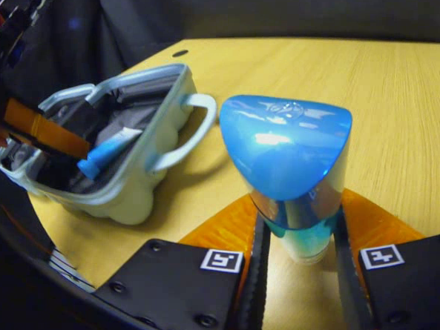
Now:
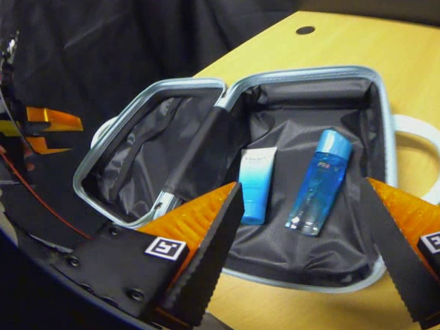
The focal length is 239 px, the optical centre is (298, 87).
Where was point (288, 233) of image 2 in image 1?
hidden
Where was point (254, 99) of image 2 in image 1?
[115, 98]
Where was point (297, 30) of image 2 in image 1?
[174, 54]
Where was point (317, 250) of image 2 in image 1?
hidden
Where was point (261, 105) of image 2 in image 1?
[120, 104]
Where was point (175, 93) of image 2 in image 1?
[67, 101]
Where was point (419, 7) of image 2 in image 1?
[269, 20]
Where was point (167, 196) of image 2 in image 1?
[38, 152]
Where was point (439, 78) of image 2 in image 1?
[267, 74]
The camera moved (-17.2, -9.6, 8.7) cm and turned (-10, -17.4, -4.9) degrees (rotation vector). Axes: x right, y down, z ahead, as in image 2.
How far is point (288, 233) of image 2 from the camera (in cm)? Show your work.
Match in image 1: hidden, so can't triangulate
Depth ≈ 22.2 cm
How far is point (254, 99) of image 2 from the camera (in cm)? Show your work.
Match in image 1: (115, 98)
Lens distortion: too large to triangulate
Depth ≈ 39.4 cm
